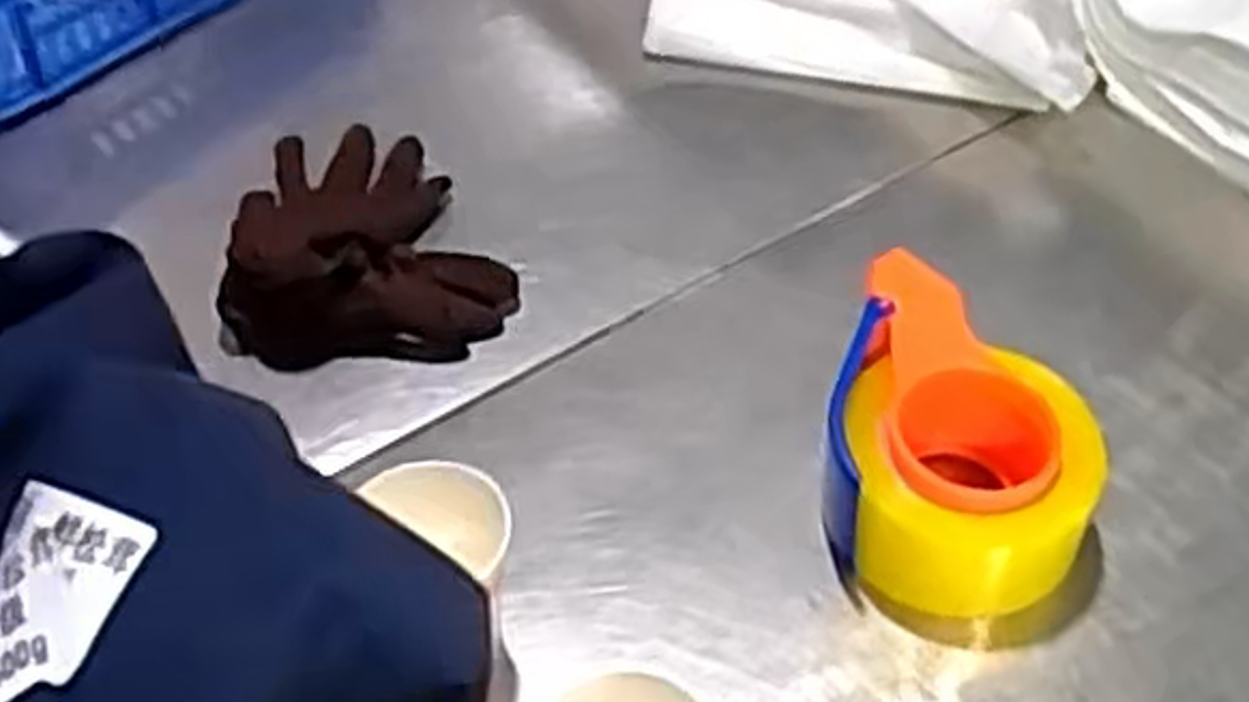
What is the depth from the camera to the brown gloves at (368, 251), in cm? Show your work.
Edge pixels: (218, 283), (519, 283)
Physical size across the line of sight: about 17.0 cm
Apparent size = 519 - 218 = 301 px
Focal length: about 1460 px
Distance from the camera = focal length * physical size / apparent size = 1460 * 17.0 / 301 = 82.5 cm
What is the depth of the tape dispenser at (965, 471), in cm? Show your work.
Edge pixels: (918, 258), (918, 630)
Physical size across the line of sight: about 18.2 cm
Apparent size = 630 - 258 = 372 px
Distance from the camera = focal length * physical size / apparent size = 1460 * 18.2 / 372 = 71.4 cm
